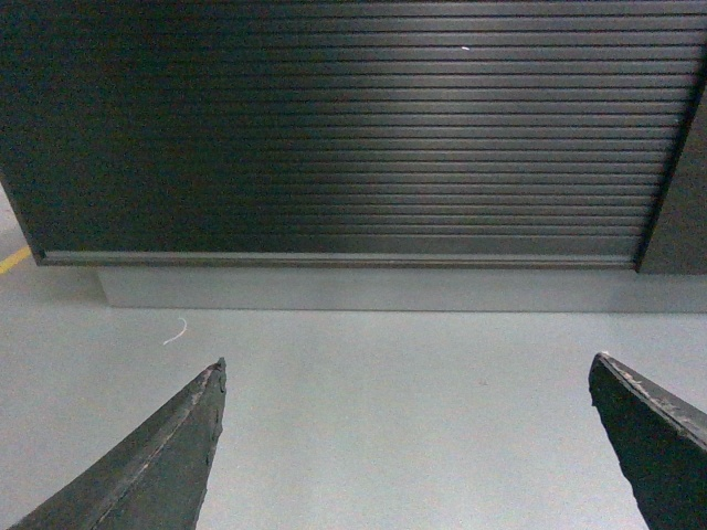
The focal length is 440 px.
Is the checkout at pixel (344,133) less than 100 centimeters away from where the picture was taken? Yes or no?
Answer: yes
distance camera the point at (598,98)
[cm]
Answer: 78.0 centimeters
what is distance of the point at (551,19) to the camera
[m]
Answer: 0.726 meters
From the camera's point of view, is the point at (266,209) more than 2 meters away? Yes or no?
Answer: no
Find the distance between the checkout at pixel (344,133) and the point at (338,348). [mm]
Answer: 471 millimeters
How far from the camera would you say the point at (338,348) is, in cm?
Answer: 100.7 centimeters
